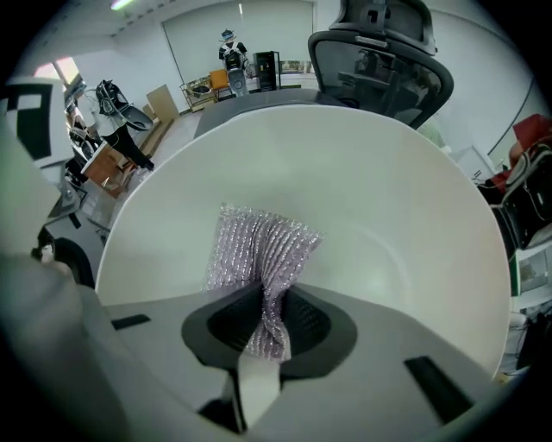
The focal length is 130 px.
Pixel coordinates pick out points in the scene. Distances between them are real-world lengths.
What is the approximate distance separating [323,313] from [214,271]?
102 mm

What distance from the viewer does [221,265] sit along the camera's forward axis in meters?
0.115

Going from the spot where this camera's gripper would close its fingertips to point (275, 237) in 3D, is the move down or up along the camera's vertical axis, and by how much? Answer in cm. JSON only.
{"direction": "up", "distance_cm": 3.8}

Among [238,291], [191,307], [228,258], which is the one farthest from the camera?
[228,258]

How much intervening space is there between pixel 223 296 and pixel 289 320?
0.055m

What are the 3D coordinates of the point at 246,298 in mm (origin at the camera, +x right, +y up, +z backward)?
(-19, -54, -79)

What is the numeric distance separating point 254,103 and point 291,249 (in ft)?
1.623

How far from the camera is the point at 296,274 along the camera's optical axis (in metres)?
0.091

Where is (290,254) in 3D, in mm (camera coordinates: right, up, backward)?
(11, -27, -94)

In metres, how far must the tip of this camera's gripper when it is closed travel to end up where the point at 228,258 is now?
0.040

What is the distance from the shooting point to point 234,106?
351mm

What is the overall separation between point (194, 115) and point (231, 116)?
3.545 metres

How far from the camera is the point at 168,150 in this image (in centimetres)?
179.4

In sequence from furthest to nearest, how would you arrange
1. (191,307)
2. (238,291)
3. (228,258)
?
(228,258) → (238,291) → (191,307)

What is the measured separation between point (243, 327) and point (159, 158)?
2.837m

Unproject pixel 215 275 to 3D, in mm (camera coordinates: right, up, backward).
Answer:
(-58, -56, -114)

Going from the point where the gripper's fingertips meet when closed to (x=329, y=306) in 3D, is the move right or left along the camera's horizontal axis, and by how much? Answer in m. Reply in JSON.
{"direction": "right", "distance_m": 0.036}

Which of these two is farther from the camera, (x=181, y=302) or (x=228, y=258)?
(x=228, y=258)

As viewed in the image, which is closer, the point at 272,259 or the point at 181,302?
the point at 181,302

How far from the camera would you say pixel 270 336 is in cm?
9.4

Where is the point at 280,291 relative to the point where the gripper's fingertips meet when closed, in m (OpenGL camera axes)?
(0.011, -0.003, 0.015)

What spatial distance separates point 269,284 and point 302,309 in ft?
0.105

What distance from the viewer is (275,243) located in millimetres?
98

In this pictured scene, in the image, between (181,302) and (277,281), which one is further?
(277,281)

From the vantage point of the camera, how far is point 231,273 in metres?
0.113

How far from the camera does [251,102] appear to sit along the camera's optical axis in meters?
0.360

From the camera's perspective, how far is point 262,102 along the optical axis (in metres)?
0.355
